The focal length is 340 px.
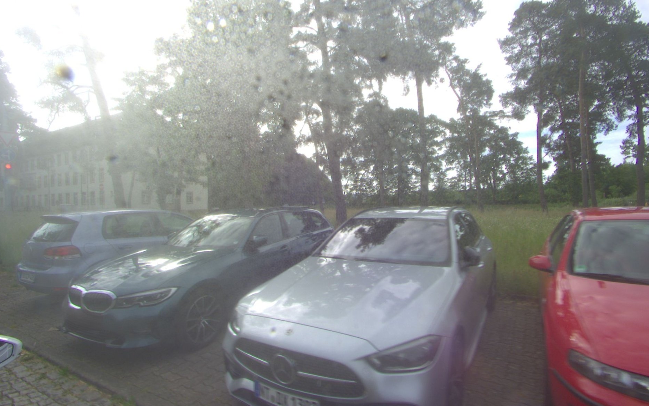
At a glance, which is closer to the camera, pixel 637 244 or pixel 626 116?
pixel 637 244

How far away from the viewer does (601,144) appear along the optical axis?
1627 inches

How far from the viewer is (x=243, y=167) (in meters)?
24.8

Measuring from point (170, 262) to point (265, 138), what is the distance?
2105 centimetres

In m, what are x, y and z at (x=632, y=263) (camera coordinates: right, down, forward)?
(3.06, 0.58, 3.39)

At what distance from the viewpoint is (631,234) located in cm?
388

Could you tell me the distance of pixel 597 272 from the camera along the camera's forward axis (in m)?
3.53

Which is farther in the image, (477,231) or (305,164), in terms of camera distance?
(305,164)

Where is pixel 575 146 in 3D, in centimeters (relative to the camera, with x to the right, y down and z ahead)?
(3296, -711, 4510)

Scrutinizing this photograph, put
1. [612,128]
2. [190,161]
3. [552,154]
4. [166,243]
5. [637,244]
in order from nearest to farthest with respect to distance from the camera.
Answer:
[637,244] → [166,243] → [190,161] → [612,128] → [552,154]

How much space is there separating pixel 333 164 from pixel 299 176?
276 cm

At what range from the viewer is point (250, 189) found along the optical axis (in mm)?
24633

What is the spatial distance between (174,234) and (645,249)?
247 inches

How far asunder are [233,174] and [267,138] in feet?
14.2

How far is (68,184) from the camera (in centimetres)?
6155

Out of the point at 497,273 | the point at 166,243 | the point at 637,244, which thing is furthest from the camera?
the point at 497,273

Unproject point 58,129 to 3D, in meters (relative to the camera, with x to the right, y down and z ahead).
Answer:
(-17.10, -4.55, 21.81)

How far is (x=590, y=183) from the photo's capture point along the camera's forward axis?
35.5m

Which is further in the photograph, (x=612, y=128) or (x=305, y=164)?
(x=612, y=128)

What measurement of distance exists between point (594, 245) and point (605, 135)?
4569 cm

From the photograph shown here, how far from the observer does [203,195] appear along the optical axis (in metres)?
65.7

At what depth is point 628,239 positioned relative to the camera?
4058 millimetres

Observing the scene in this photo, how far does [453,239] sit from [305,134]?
718 cm
